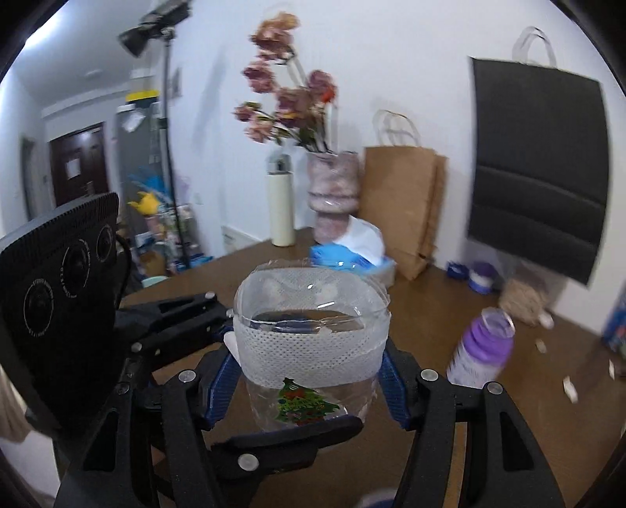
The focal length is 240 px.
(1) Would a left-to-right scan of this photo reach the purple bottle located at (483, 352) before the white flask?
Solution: no
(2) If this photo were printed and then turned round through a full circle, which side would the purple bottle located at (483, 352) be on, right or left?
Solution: right
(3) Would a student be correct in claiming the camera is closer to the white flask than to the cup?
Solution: no
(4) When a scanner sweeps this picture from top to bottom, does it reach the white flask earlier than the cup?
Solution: yes
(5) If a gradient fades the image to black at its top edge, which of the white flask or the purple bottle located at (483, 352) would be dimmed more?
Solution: the white flask
